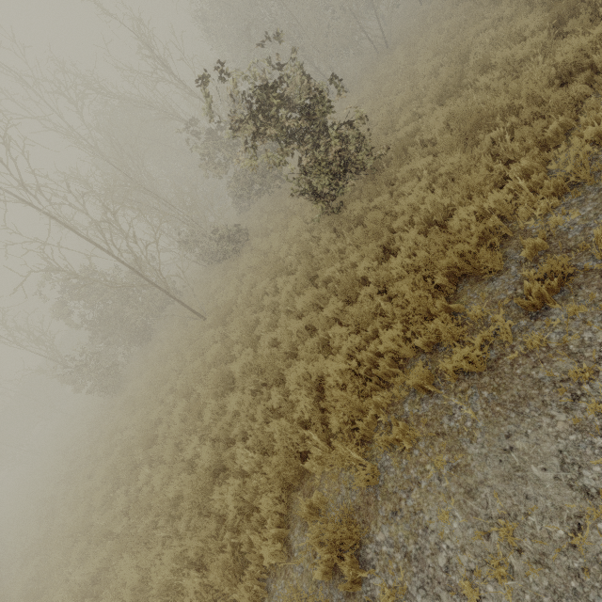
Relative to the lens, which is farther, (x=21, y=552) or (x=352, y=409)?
(x=21, y=552)

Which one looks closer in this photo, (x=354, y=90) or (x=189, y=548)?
(x=189, y=548)

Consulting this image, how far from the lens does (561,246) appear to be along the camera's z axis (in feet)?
12.5

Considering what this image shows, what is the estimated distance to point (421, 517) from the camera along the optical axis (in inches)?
128

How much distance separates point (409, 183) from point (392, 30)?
77.9 feet

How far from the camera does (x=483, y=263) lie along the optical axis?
13.8 feet

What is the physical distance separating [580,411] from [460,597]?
200 centimetres

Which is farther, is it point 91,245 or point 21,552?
point 91,245

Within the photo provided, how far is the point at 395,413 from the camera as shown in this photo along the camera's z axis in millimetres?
4207

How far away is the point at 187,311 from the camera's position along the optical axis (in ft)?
56.1

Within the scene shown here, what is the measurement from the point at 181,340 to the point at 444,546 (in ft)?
44.7

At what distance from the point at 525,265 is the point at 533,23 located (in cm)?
726

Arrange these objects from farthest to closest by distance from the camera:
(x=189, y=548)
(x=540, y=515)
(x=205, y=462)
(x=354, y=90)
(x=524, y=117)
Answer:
(x=354, y=90) → (x=205, y=462) → (x=524, y=117) → (x=189, y=548) → (x=540, y=515)

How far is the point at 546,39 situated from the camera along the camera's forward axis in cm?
684

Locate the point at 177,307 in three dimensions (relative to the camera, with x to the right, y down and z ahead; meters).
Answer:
(-8.86, 0.44, 21.56)

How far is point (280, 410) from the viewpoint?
6.34 meters

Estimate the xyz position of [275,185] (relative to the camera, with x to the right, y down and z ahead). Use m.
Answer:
(-1.32, -5.89, 15.39)

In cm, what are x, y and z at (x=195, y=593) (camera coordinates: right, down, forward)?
(-172, 474, 489)

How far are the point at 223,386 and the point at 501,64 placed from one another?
10715 millimetres

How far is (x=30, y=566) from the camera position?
10727 millimetres

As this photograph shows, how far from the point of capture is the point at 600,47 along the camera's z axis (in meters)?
5.16

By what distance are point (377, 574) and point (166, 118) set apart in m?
20.7

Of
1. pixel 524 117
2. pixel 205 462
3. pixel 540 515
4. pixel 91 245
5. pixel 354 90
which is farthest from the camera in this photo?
pixel 91 245
